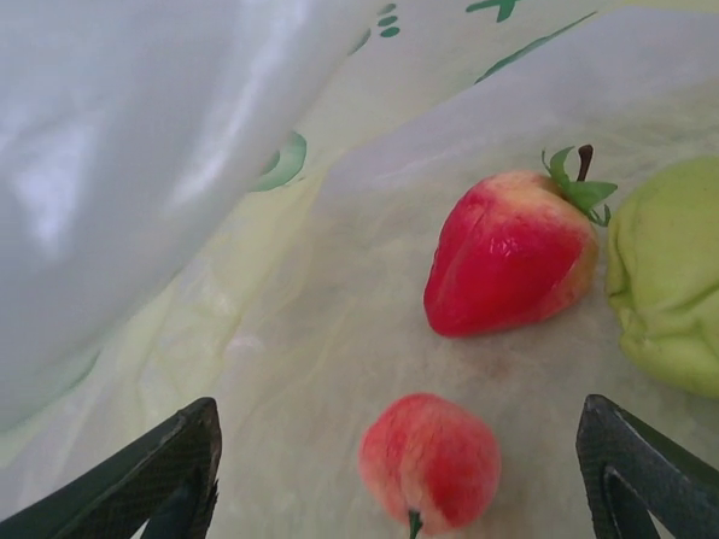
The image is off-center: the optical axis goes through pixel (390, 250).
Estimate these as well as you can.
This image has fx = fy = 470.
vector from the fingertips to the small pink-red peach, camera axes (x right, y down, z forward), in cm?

[1.0, 2.5, 4.0]

